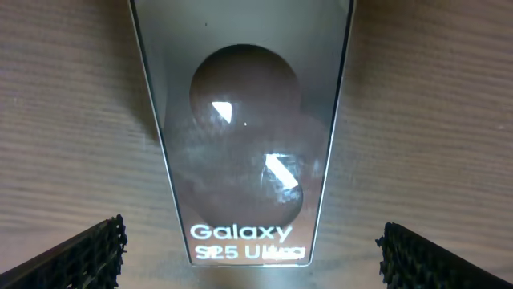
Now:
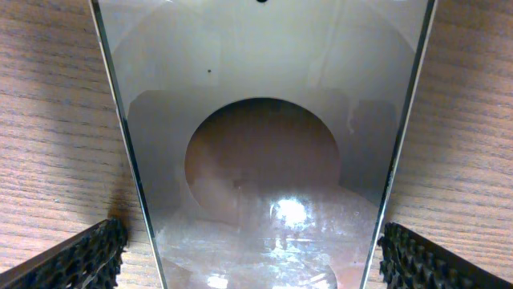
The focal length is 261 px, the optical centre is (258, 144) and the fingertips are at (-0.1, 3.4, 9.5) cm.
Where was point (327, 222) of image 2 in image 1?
[294, 143]
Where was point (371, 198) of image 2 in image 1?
[324, 122]
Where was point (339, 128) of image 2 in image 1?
[298, 66]
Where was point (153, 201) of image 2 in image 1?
[166, 124]
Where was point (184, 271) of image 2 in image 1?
[189, 182]
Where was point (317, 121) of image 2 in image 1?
[283, 64]
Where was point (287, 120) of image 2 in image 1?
[261, 60]
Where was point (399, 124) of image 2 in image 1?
[340, 60]
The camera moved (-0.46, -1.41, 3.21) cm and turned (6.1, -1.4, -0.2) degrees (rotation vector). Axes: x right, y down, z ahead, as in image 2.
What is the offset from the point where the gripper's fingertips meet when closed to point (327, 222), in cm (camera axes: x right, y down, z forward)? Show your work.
In image 1: (294, 143)
Lens distortion: small
Without the rotation = (294, 143) rotated by (-6.1, 1.4, 0.2) degrees = (301, 171)
Parallax in y = 171 - 222 = -51 px
Pixels from centre = 171 - 144 = 27 px
Depth = (focal length · move down - pixels from centre · move ahead) / parallax = (261 · (-1.41) - 27 · 3.21) / (-51) = (-368.01 - 86.67) / (-51) = -454.68 / (-51) = 8.9 cm
Right of the camera = (x - centre x) · depth / focal length = (327 - 258) · 8.9 / 261 = 2.4 cm
Down from the camera = (y - centre y) · depth / focal length = (222 - 144) · 8.9 / 261 = 2.7 cm
Offset = (right, down, depth) - fingertips = (2.4, 2.7, 8.9) - (-0.1, 3.4, 9.5) = (2.5, -0.7, -0.6) cm
Is that point where the fingertips would close? maybe
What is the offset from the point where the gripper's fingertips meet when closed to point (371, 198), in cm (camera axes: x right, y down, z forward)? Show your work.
In image 1: (324, 122)
Lens distortion: small
Without the rotation = (324, 122) rotated by (-6.1, 1.4, 0.2) degrees = (331, 150)
Parallax in y = 150 - 198 = -48 px
Pixels from centre = 150 - 144 = 6 px
Depth = (focal length · move down - pixels from centre · move ahead) / parallax = (261 · (-1.41) - 6 · 3.21) / (-48) = (-368.01 - 19.26) / (-48) = -387.27 / (-48) = 8.1 cm
Right of the camera = (x - centre x) · depth / focal length = (371 - 258) · 8.1 / 261 = 3.5 cm
Down from the camera = (y - centre y) · depth / focal length = (198 - 144) · 8.1 / 261 = 1.7 cm
Offset = (right, down, depth) - fingertips = (3.5, 1.7, 8.1) - (-0.1, 3.4, 9.5) = (3.6, -1.7, -1.4) cm
Is that point where the fingertips would close? no
